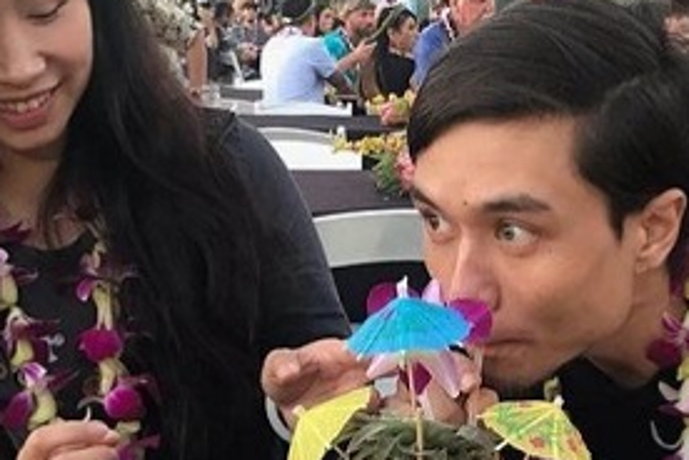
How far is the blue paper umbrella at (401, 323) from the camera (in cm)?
97.0
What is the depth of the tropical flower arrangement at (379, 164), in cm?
412.5
